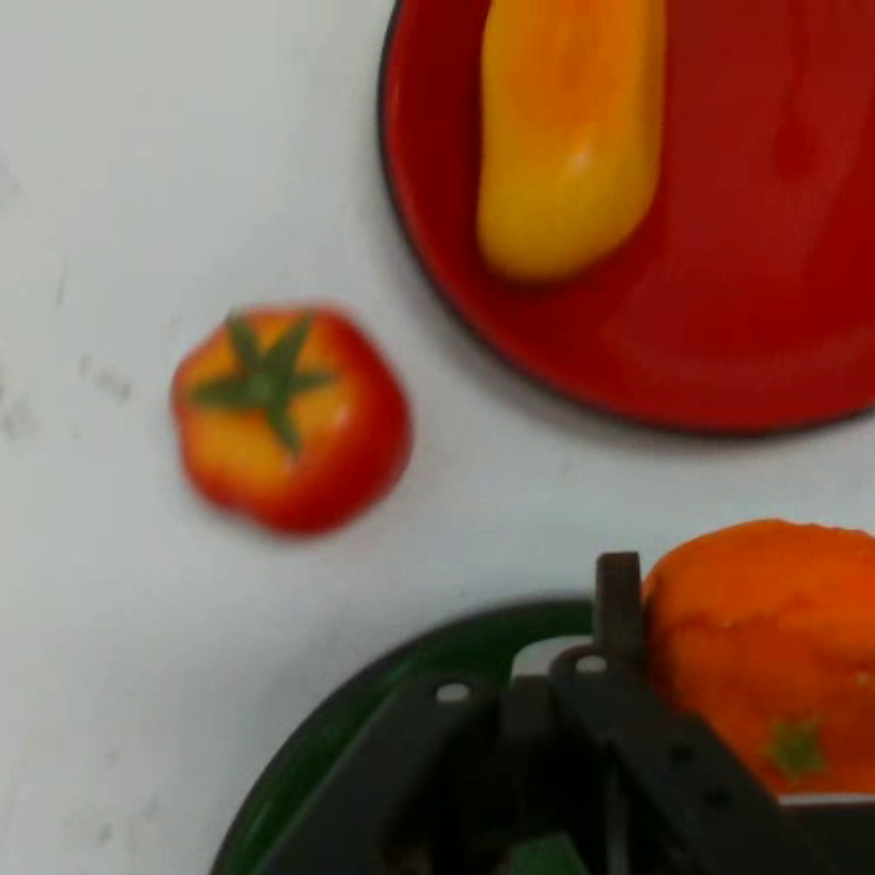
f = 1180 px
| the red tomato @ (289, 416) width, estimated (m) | 0.069 |
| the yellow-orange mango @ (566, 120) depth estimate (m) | 0.375 |
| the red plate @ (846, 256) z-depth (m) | 0.397 |
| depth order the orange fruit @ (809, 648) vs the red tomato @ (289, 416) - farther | red tomato |
